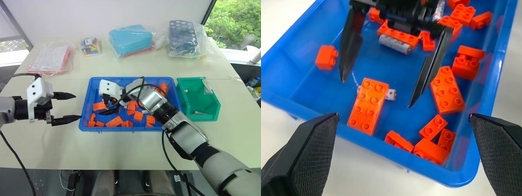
Of the spot at pixel (358,79) and the spot at pixel (274,64), which is a longer way from the camera?

the spot at pixel (358,79)

Of the spot at pixel (416,57) and the flat orange block at (369,104), which is a longer way from the camera?

the spot at pixel (416,57)

Of the spot at pixel (513,164) and the spot at pixel (468,109), which is a longer way from the camera?

the spot at pixel (468,109)

Of the spot at pixel (288,149) and the spot at pixel (429,194), which is a longer way from the camera?

the spot at pixel (429,194)

How far does the flat orange block at (369,104) sit from the spot at pixel (429,194)?

approximately 110 mm

